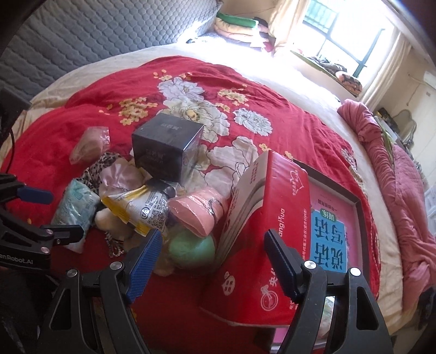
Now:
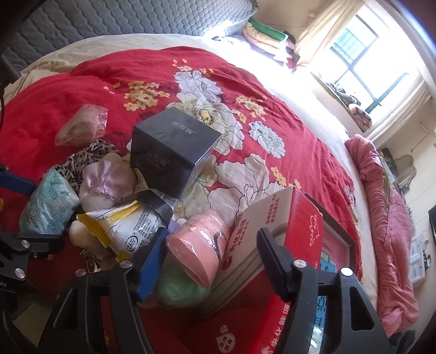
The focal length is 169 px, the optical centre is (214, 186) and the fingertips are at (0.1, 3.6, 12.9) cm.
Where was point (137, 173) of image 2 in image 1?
[142, 172]
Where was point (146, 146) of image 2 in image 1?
[145, 147]
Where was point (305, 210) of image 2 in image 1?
[284, 167]
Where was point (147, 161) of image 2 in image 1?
[147, 158]
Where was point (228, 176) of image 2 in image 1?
[219, 158]
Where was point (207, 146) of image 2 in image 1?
[192, 135]
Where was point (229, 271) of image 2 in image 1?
[228, 230]
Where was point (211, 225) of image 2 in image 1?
[206, 194]
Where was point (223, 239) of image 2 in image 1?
[218, 204]
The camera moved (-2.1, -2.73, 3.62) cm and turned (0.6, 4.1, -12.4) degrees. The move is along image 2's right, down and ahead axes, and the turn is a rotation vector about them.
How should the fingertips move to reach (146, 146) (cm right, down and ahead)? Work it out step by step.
Same point in image 1: (145, 147)
Lens distortion: too large to triangulate
Estimated depth ~ 15.0 cm
Right of the camera ~ -6.6 cm
Down from the camera ~ -3.9 cm
Offset = (right, down, depth) - fingertips = (-6.6, -3.9, 15.0) - (0.1, 3.6, 12.9) = (-6.7, -7.5, 2.1) cm
Between the fingers? no
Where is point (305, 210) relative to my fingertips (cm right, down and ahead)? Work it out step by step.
Same point in image 1: (284, 167)
Lens distortion: too large to triangulate
Estimated depth ~ 14.5 cm
Right of the camera ~ 8.8 cm
Down from the camera ~ 2.3 cm
Offset = (right, down, depth) - fingertips = (8.8, 2.3, 14.5) - (0.1, 3.6, 12.9) = (8.7, -1.3, 1.6) cm
Between the fingers? no
